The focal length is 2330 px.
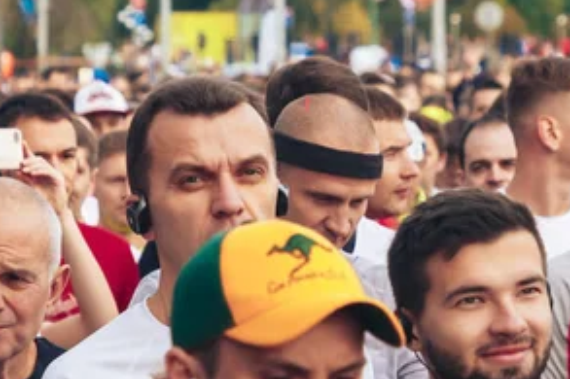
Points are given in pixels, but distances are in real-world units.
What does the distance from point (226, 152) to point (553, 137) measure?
139 inches

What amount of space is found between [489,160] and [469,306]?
5350mm

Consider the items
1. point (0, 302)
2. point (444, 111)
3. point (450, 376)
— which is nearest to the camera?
point (450, 376)

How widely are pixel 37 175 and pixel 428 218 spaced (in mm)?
2096

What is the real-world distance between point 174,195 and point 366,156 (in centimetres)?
125

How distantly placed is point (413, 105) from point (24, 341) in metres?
10.5

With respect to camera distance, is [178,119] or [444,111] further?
[444,111]

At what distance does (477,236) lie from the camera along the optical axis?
209 inches

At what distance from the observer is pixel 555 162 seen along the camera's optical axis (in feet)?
29.6

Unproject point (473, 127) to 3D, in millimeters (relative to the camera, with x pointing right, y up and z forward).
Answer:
(875, 289, 10805)

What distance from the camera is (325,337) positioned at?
3964 mm

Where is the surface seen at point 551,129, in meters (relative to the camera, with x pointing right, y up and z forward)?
(1.04, 0.23, 9.06)

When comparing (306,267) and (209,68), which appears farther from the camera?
(209,68)

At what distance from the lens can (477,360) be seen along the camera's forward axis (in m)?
5.11

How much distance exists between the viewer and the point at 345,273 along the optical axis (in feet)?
13.3

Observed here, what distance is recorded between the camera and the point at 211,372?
4045 mm

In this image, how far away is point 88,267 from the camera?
684cm

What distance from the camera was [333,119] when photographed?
691 centimetres

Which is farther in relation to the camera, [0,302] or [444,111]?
[444,111]

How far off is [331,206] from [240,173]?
1032mm

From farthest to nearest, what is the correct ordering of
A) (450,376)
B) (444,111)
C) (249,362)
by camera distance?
(444,111) > (450,376) > (249,362)

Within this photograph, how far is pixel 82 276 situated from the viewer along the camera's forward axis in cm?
682

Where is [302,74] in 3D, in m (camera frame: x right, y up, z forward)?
(0.06, 0.38, 7.77)
